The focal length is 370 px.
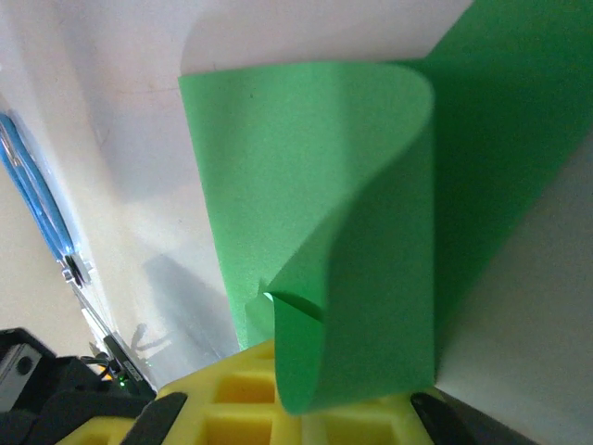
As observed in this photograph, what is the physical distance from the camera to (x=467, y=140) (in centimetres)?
4.4

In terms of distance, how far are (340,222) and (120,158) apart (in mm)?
121

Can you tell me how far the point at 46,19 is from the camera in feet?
0.492

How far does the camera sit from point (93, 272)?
14.00 inches

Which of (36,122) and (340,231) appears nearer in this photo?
(340,231)

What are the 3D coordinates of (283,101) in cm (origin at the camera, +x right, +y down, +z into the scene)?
(-0.2, -2.1, 6.3)

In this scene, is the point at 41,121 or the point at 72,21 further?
the point at 41,121

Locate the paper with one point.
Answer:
(306,167)

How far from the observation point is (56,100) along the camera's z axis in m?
0.193

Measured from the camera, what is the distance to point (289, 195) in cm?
7.2

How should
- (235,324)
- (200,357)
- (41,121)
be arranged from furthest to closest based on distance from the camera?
(41,121) → (200,357) → (235,324)

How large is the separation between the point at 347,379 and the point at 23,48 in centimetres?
24.5

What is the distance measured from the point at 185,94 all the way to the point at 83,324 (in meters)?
0.718

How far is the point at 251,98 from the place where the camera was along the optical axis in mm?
70

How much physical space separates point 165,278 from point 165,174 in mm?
68

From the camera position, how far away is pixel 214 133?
3.31 inches

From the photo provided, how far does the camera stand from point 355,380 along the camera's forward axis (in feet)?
0.232

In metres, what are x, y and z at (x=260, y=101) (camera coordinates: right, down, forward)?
(-0.006, -0.023, 0.068)
